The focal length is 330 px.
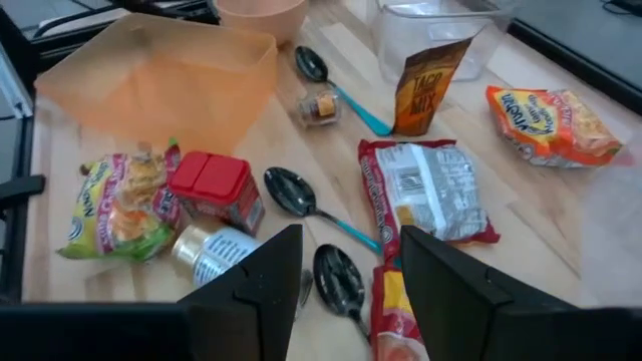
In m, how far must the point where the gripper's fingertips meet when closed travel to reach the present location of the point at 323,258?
0.19

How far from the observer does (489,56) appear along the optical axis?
1.471ft

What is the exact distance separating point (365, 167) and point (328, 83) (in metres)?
0.18

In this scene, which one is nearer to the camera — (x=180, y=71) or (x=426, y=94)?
(x=426, y=94)

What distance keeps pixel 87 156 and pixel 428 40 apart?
46.0cm

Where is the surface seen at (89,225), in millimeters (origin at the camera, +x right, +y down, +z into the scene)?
(-214, 40, 301)

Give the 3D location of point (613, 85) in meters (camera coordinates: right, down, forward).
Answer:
(0.394, -0.130, 0.436)

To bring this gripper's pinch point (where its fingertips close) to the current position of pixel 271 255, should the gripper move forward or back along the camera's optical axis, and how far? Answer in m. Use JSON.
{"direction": "back", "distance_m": 0.029}

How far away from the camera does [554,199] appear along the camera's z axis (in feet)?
1.15

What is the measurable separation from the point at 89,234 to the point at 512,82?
553 mm

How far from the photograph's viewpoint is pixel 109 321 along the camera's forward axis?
3.5 cm

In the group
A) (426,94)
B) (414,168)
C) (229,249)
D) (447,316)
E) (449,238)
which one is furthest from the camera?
(426,94)

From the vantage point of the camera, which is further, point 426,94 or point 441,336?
point 426,94

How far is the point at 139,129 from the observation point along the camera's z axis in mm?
392

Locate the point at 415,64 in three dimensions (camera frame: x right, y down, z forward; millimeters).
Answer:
(93, -115, 318)

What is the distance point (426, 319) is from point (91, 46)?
1.877 feet

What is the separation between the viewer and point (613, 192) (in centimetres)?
34.7

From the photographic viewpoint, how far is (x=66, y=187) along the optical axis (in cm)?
38.6

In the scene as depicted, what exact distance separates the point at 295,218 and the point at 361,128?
0.501 ft

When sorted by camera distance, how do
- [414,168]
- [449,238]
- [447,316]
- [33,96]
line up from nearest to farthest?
[447,316] → [449,238] → [414,168] → [33,96]

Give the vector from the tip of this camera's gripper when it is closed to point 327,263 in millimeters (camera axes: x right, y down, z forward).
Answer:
(-4, 53, 181)

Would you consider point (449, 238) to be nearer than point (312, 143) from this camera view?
Yes

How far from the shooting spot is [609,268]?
30.4cm

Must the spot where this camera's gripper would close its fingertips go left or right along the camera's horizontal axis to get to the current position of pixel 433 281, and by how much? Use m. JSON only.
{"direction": "right", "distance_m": 0.017}

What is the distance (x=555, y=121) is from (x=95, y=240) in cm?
48.0

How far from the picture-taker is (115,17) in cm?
61.1

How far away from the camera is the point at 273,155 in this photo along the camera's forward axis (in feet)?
1.32
